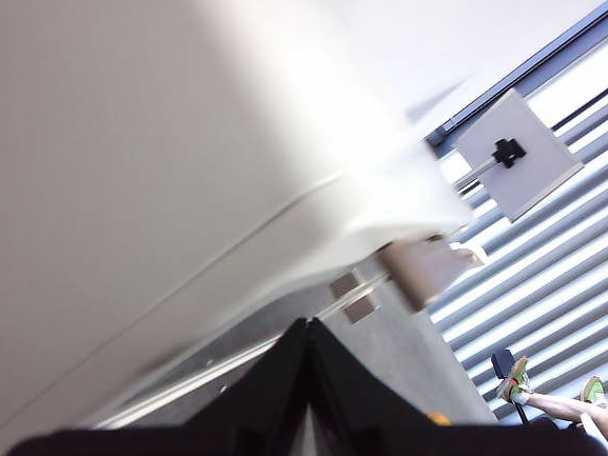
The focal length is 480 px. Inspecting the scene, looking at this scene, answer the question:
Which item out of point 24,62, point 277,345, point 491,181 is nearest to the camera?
point 277,345

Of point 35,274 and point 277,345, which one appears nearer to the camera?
point 277,345

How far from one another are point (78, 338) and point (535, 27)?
1.418 m

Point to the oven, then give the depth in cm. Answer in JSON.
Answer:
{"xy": [119, 142], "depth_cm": 12.7}

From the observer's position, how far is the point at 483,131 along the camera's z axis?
1.348m

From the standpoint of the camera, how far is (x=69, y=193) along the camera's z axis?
0.439ft

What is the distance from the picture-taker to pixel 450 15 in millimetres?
926

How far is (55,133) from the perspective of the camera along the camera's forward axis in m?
0.135

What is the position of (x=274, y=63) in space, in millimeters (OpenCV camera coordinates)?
(-8, -43, 126)

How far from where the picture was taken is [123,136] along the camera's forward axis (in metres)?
0.126

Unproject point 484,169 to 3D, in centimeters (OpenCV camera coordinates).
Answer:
(48.7, -15.9, 129.7)

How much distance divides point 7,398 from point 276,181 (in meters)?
0.112

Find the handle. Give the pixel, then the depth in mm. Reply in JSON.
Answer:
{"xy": [426, 272], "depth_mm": 193}

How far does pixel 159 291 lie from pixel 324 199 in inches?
1.96

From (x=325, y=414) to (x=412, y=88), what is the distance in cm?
116.1

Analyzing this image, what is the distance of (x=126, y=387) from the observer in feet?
0.449

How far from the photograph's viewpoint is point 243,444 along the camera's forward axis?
0.200 ft

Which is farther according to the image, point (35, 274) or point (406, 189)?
point (406, 189)

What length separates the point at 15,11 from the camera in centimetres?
14.0
